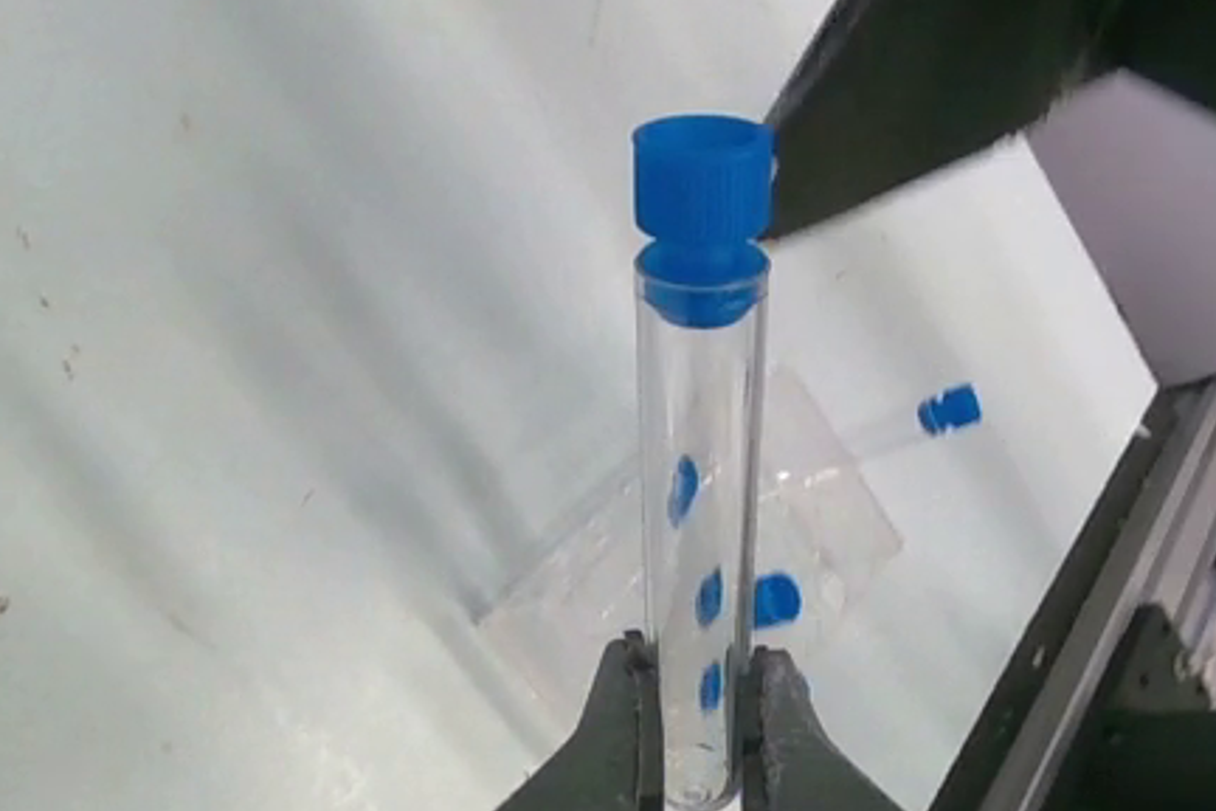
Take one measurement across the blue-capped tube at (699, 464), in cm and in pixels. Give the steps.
Real size ~ 1.2 cm
Edges: (640, 464), (755, 464)
Size in pixels = 755 - 640 = 115 px
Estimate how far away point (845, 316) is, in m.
0.451
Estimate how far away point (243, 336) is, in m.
0.281
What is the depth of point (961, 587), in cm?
46.4
